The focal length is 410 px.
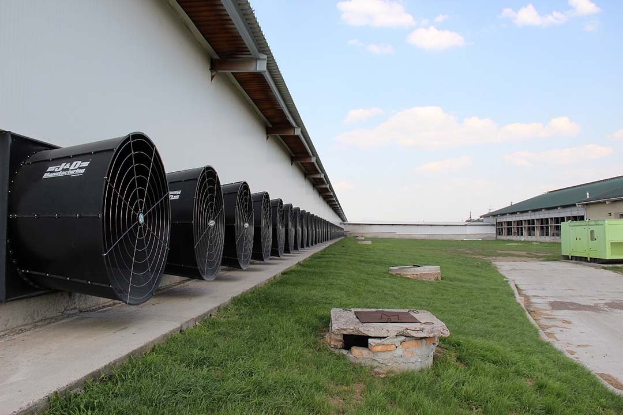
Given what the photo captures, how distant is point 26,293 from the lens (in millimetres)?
3533

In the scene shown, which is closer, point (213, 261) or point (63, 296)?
point (63, 296)

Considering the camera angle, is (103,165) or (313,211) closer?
(103,165)

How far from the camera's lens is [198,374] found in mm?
2912

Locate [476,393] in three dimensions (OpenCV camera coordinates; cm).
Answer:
(135, 152, 338)

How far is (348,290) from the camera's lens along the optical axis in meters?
7.35

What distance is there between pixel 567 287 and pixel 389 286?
714 cm

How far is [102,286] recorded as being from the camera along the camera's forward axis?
3291 millimetres

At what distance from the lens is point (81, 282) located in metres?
3.35

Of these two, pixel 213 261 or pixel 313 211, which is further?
pixel 313 211

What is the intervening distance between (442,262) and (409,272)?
21.8ft

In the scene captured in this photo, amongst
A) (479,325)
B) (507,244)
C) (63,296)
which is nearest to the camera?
(63,296)

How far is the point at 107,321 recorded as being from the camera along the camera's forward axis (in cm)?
395

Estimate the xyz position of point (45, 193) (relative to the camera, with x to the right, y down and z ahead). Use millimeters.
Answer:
(-2167, -115, 3367)

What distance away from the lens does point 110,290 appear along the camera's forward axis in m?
3.31

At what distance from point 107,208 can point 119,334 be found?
109cm

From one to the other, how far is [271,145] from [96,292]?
12031mm

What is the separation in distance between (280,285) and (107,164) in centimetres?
434

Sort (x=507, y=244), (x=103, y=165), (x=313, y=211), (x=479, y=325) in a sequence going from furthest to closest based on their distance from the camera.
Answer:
1. (x=507, y=244)
2. (x=313, y=211)
3. (x=479, y=325)
4. (x=103, y=165)

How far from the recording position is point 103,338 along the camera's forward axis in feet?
11.1

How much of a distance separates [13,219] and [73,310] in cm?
126

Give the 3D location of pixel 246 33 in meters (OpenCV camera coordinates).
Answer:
(-1.17, -3.10, 7.36)

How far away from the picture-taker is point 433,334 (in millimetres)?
3773
